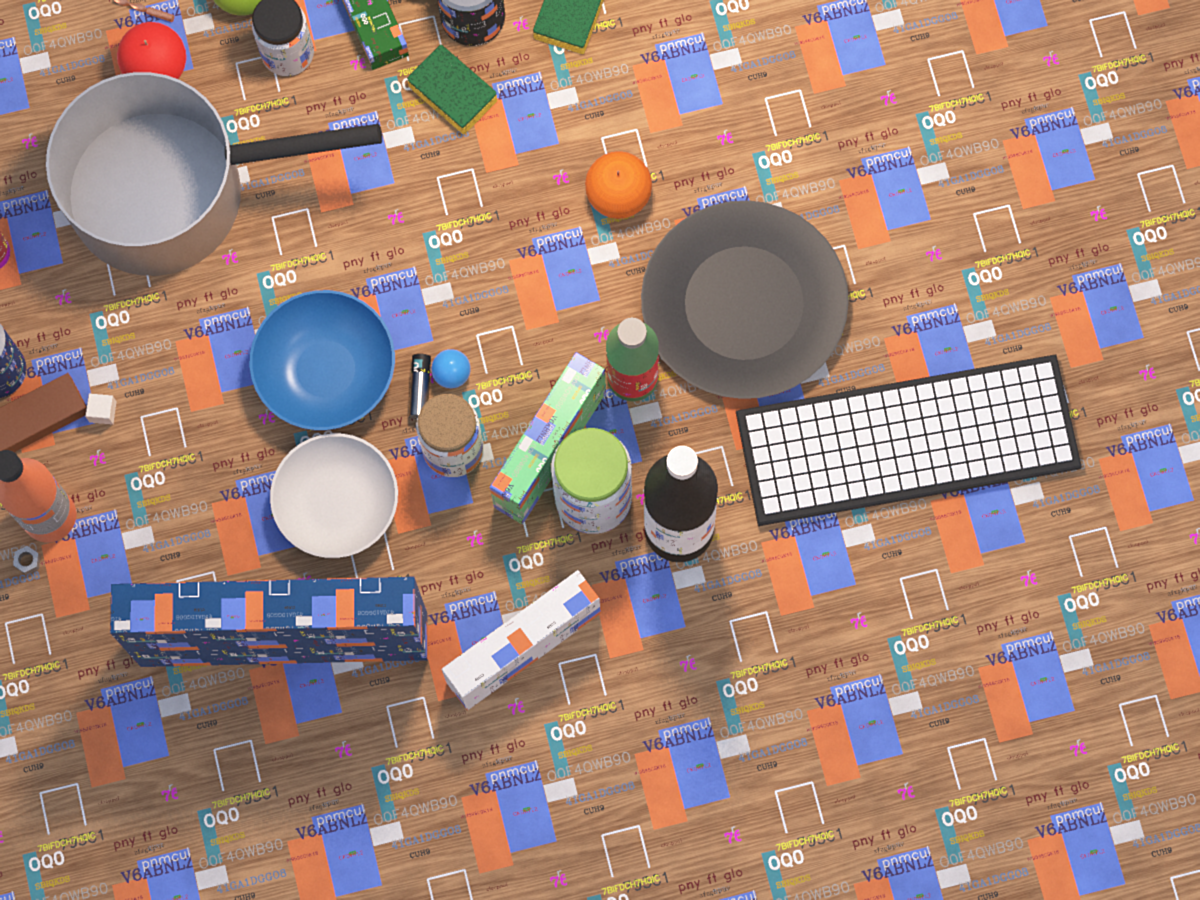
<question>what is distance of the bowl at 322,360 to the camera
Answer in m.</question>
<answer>3.33 m.</answer>
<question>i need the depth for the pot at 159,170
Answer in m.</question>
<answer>3.39 m.</answer>
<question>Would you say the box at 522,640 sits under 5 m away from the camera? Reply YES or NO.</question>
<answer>YES.</answer>
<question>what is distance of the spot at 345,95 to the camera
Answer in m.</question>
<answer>3.41 m.</answer>
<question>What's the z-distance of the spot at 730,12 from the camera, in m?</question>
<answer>3.43 m.</answer>
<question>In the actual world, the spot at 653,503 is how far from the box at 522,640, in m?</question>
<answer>0.21 m.</answer>
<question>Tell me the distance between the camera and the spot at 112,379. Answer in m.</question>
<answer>3.33 m.</answer>
